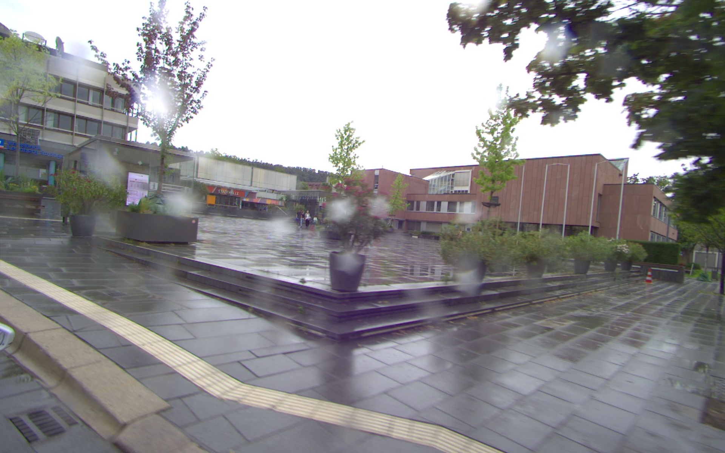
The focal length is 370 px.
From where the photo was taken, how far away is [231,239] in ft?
48.4

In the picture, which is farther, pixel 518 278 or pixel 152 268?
pixel 518 278

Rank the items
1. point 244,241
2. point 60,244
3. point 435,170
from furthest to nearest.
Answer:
1. point 435,170
2. point 244,241
3. point 60,244

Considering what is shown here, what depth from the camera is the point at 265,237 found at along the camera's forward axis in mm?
18188

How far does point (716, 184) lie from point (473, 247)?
4972mm

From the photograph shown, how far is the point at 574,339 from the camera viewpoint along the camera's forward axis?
609cm

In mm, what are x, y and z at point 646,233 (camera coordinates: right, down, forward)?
(26204, -323, 34541)

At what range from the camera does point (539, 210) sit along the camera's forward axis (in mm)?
39075

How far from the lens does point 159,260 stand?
8212mm

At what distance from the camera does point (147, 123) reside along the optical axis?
10410 mm

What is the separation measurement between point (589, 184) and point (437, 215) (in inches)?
987

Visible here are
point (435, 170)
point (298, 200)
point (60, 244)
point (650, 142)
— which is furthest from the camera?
point (435, 170)

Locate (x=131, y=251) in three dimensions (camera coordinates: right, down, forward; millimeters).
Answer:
(-5649, 347, 9031)

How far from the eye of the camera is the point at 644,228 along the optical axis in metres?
34.7

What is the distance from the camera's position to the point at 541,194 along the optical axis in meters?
39.0

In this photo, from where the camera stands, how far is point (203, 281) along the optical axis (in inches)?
267

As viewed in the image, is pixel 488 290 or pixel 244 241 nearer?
pixel 488 290

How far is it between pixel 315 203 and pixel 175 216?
4566 centimetres

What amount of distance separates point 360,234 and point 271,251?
607 centimetres

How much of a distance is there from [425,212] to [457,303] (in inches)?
2124

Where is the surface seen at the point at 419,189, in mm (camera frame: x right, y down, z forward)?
(9643, -7999, 65304)

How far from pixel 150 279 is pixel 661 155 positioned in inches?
297

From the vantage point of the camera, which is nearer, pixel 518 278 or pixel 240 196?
pixel 518 278
